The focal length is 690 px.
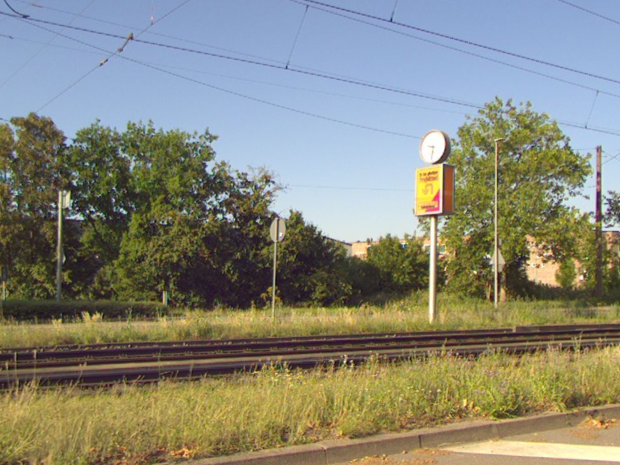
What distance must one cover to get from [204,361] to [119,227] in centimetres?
3431

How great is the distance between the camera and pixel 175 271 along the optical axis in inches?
1600

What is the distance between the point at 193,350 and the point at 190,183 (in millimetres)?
32003

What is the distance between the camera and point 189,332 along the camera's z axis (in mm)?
14297

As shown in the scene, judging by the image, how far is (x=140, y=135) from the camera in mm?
42599

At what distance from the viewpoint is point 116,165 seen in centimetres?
4379

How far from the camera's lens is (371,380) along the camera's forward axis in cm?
701

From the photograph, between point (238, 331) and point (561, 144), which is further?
point (561, 144)

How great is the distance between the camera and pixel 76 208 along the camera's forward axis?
43659mm

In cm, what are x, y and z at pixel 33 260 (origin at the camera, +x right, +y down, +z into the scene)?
(-1706, 164, 4071)

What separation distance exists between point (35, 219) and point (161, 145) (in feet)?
29.6

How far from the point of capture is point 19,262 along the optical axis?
40047 mm

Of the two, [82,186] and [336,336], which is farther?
[82,186]

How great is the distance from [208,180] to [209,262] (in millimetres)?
6036

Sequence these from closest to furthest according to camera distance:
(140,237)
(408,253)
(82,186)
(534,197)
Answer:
(140,237)
(82,186)
(534,197)
(408,253)

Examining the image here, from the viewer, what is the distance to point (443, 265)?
51.1m

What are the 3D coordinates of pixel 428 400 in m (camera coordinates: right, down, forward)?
(1.12, 1.55, 6.70)

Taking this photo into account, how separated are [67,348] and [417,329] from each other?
28.7 feet

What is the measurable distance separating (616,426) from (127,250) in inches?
1393

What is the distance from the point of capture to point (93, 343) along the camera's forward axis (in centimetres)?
1260

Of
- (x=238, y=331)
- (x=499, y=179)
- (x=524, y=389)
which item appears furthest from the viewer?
(x=499, y=179)

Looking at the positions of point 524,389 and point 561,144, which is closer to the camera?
point 524,389

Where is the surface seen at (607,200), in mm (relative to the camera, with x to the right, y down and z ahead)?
(23311, -2305, 57859)
